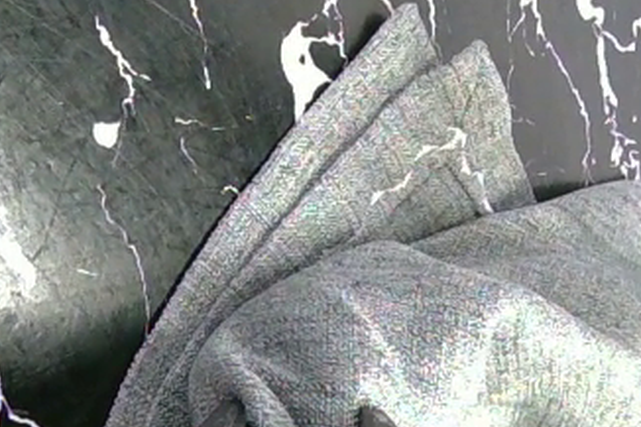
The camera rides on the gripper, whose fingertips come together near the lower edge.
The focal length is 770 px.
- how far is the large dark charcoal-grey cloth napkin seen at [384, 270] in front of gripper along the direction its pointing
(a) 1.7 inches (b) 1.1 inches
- a
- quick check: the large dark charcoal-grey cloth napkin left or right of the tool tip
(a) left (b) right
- b
